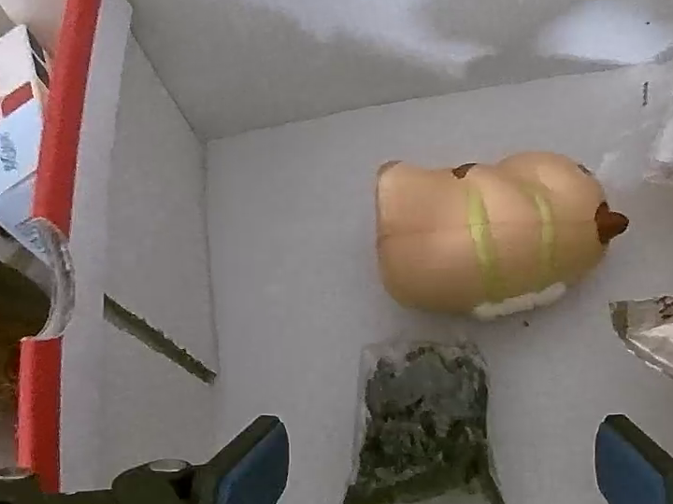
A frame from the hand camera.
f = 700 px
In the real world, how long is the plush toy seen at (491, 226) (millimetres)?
77 mm
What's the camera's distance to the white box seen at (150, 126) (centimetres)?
21.1 cm
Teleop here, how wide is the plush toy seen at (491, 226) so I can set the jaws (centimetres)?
4.6 cm
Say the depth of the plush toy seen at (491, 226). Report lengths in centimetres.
19.6 cm
